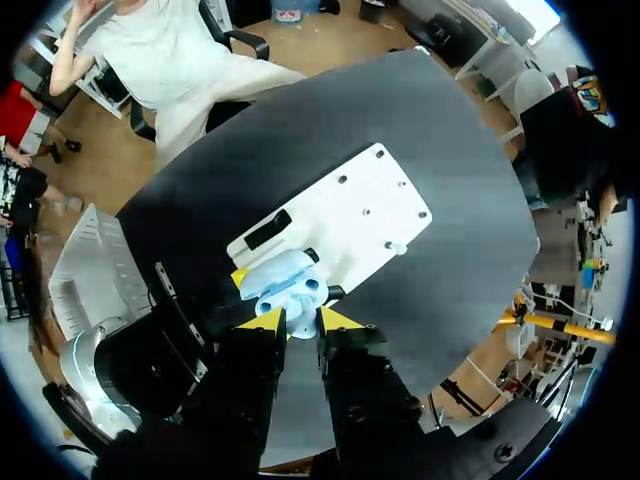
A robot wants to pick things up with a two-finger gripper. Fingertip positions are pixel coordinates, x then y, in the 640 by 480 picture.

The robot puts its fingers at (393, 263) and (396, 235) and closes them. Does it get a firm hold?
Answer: Yes

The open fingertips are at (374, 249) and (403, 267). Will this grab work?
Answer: No

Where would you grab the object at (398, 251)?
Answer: [[393, 260], [394, 237]]

